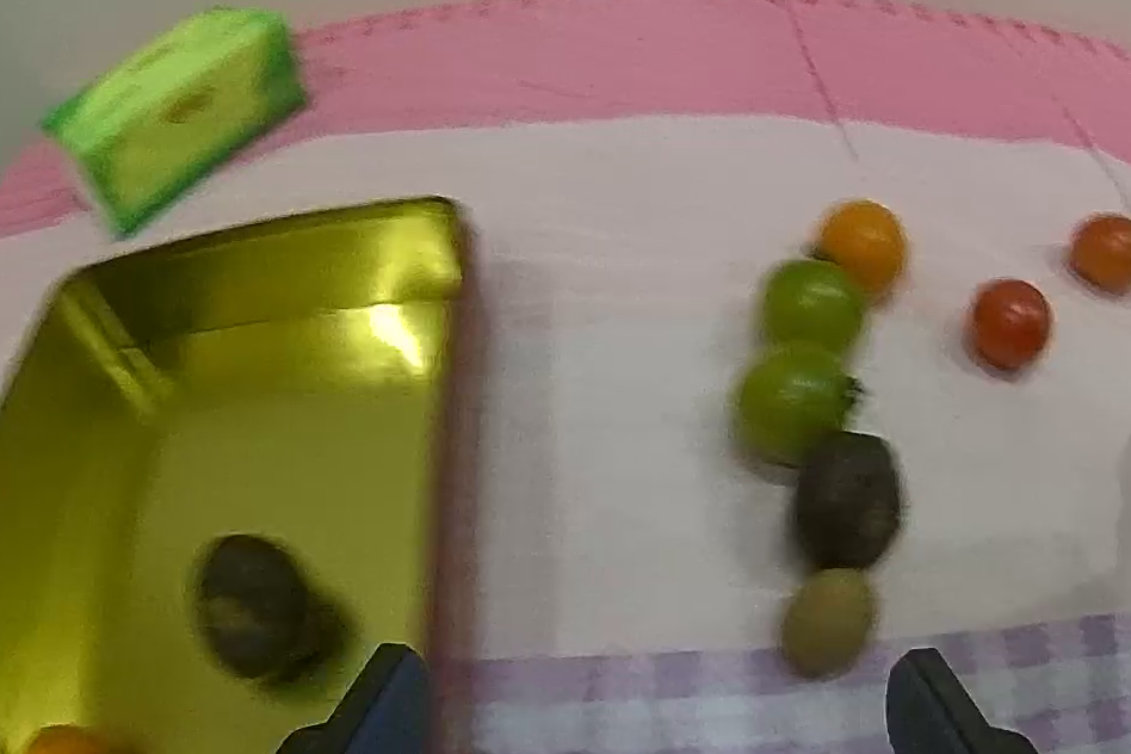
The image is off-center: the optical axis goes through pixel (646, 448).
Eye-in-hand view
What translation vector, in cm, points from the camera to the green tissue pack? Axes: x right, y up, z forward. (-23.3, 16.8, 27.9)
